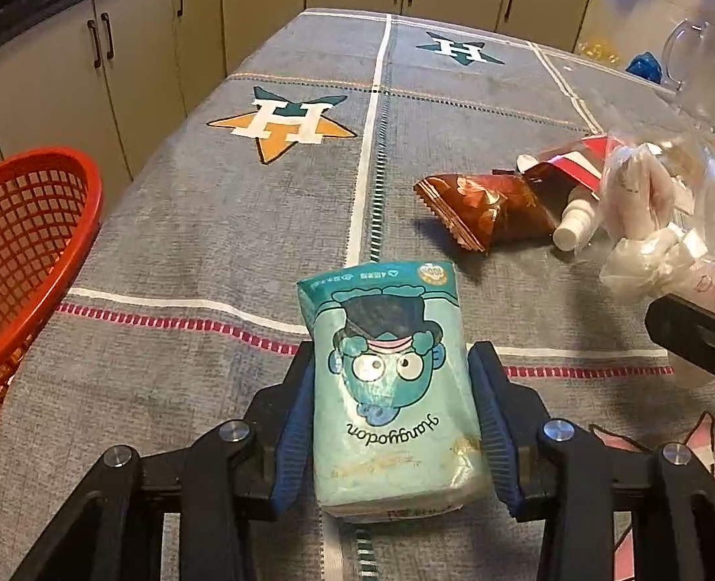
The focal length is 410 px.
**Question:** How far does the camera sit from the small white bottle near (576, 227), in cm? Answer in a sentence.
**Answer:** From the lens, the small white bottle near (576, 227) is about 18.8 cm away.

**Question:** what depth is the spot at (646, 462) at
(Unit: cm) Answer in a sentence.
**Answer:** From where the picture was taken, the spot at (646, 462) is about 6.5 cm away.

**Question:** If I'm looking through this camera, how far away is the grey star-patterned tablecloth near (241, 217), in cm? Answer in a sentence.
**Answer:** The grey star-patterned tablecloth near (241, 217) has a depth from the camera of 19.8 cm.

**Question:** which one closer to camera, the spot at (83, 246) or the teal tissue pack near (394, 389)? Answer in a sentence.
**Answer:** Of the spot at (83, 246) and the teal tissue pack near (394, 389), the one in front from the camera's view is the teal tissue pack near (394, 389).

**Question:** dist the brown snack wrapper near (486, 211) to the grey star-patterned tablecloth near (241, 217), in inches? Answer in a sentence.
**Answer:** The distance separating the brown snack wrapper near (486, 211) and the grey star-patterned tablecloth near (241, 217) is roughly 4.7 in.

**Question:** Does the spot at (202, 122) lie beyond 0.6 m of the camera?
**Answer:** No.

